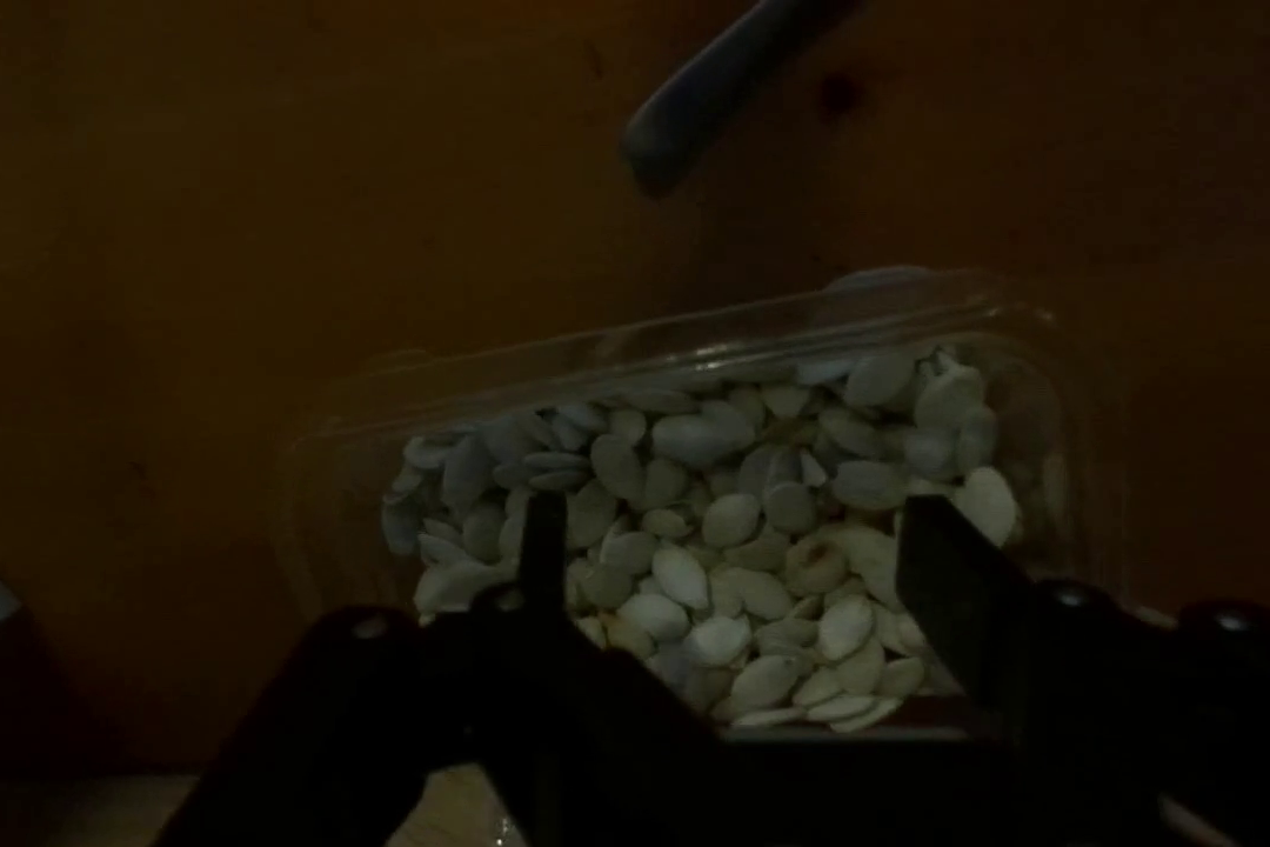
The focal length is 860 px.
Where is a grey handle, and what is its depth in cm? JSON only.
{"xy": [717, 94], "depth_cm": 20.7}
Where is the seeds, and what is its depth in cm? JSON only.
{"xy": [682, 577], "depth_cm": 22.1}
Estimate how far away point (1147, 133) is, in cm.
20.0
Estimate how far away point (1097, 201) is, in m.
0.208
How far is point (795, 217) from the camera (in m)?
0.221
